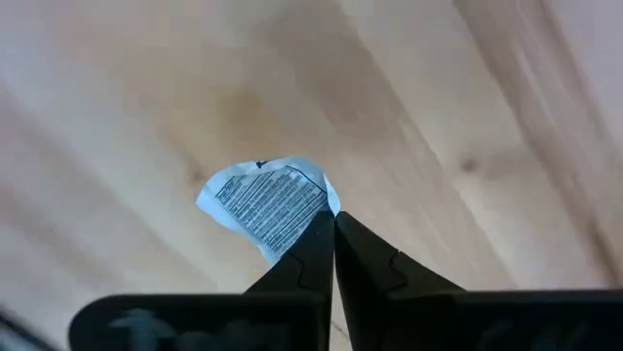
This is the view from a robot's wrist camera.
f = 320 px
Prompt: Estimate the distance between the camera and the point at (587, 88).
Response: roughly 115 mm

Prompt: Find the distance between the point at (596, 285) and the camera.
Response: roughly 153 mm

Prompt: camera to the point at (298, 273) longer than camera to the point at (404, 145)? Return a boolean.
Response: false

